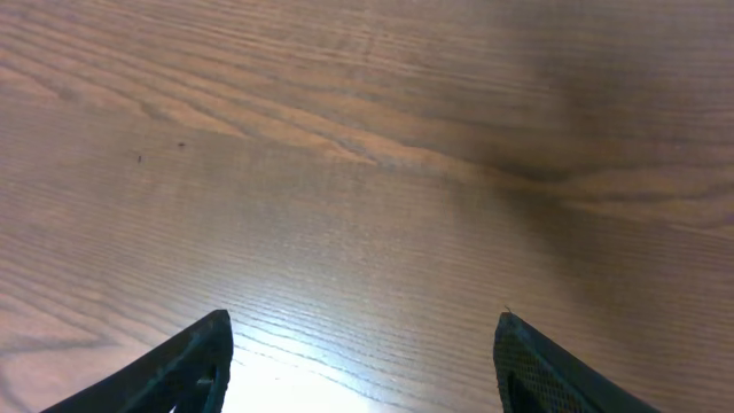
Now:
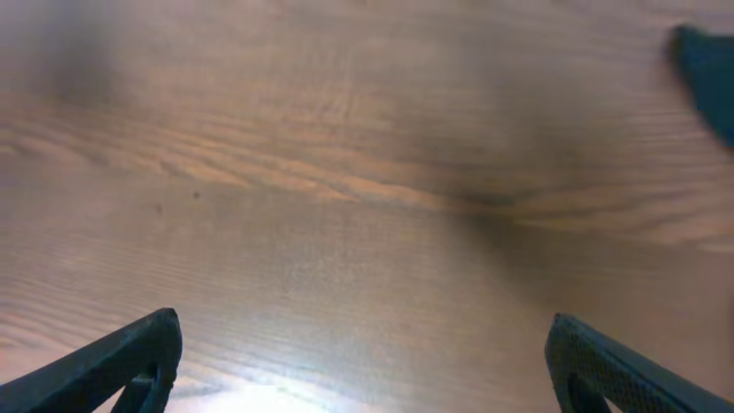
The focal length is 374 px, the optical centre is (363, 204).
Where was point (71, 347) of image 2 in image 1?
[44, 311]
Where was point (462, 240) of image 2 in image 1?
[497, 221]
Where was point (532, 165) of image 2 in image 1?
[594, 133]
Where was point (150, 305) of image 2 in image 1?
[133, 273]
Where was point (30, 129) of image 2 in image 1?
out of view
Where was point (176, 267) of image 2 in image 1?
[158, 230]
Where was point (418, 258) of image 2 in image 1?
[441, 239]
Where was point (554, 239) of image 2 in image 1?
[610, 227]
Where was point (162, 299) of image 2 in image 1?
[144, 267]
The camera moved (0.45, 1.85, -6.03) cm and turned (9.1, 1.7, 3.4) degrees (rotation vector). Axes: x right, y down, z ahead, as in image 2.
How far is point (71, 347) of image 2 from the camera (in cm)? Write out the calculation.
In image 1: (44, 311)
Lens distortion: small
Without the rotation = (44, 311) rotated by (-9.1, -1.7, -3.4) degrees = (11, 404)
Shift in x = 11 - 71 = -60 px
Pixels from centre = 11 - 363 = -352 px
Depth = (focal length * move right - pixels from centre * move ahead) / shift = (374 * 0.45 - (-352) * (-6.03)) / (-60) = (168.3 - 2122.56) / (-60) = -1954.26 / (-60) = 32.6 cm
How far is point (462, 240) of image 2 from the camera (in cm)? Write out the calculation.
In image 1: (497, 221)
Lens distortion: small
Without the rotation = (497, 221) rotated by (-9.1, -1.7, -3.4) degrees = (489, 273)
Shift in y = 273 - 240 = 33 px
Pixels from centre = 273 - 204 = 69 px
Depth = (focal length * move down - pixels from centre * move ahead) / shift = (374 * 1.85 - 69 * (-6.03)) / 33 = (691.9 - (-416.07)) / 33 = 1107.97 / 33 = 33.6 cm
